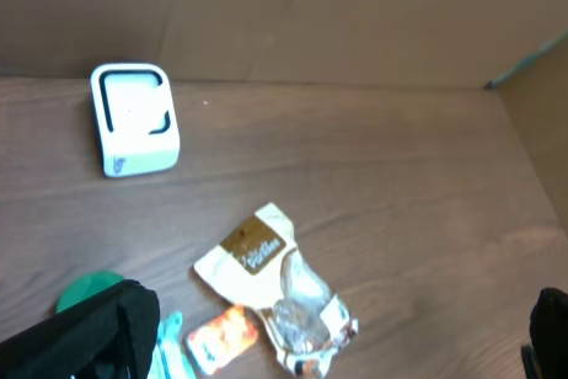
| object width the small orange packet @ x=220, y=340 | 51 millimeters |
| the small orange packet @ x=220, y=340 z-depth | 476 millimeters |
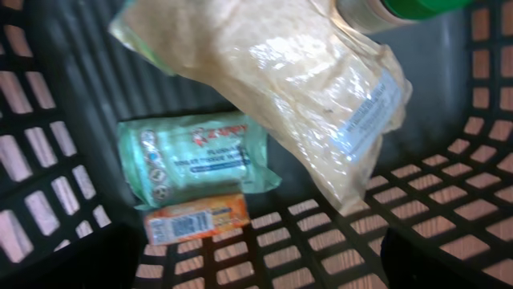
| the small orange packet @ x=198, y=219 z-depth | 193 millimeters |
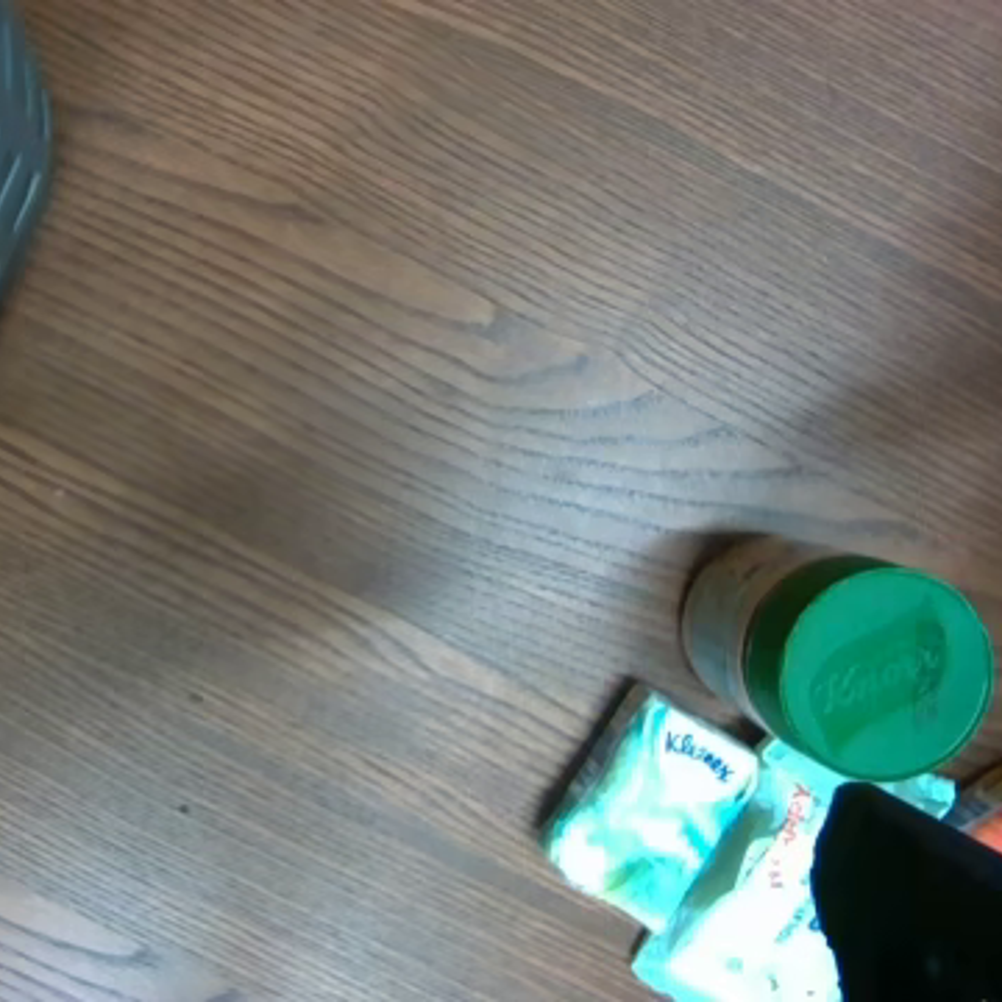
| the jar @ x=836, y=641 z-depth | 265 millimeters |
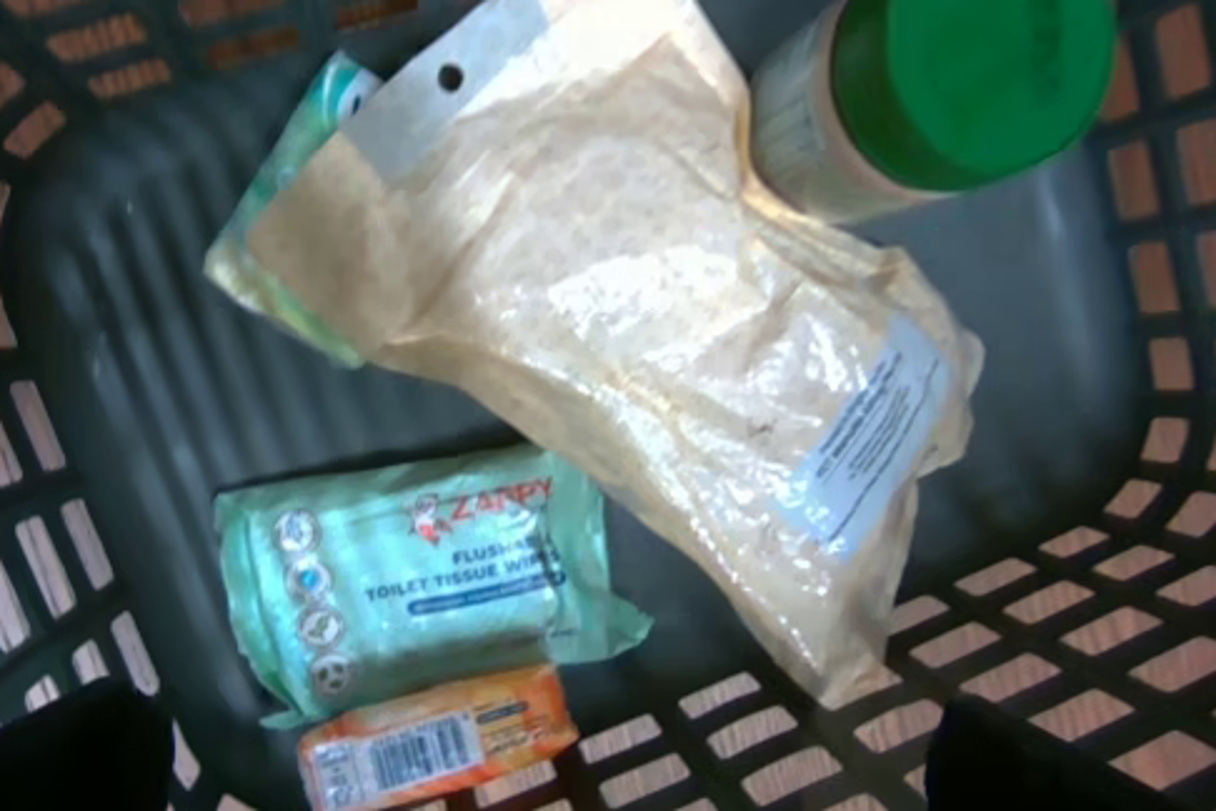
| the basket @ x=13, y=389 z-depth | 217 millimeters |
